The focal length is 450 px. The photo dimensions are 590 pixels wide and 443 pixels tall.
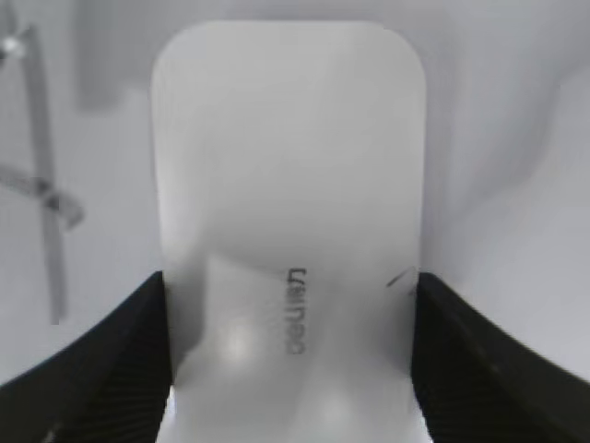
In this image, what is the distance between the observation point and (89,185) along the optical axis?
119mm

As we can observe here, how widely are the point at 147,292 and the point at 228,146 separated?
0.122 feet

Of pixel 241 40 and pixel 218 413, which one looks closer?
pixel 241 40

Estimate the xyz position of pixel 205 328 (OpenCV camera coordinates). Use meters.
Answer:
(-0.023, 0.030, 0.112)

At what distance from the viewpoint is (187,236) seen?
0.345 ft

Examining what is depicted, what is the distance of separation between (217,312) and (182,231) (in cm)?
2.2

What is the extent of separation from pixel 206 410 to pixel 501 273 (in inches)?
3.62

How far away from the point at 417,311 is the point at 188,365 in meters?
0.058

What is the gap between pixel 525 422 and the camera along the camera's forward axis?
0.063 metres

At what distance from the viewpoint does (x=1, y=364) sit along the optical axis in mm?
131

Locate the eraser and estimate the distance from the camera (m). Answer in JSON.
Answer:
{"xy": [287, 176], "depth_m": 0.103}

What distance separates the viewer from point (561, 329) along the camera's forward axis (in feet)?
0.467

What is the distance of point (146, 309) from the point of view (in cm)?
9.4

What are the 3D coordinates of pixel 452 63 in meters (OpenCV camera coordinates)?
(0.040, -0.036, 0.117)

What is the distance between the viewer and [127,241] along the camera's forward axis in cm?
12.4

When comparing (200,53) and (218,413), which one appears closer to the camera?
(200,53)

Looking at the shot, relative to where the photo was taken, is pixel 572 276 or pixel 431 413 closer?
pixel 431 413

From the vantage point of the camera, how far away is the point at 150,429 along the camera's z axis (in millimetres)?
93
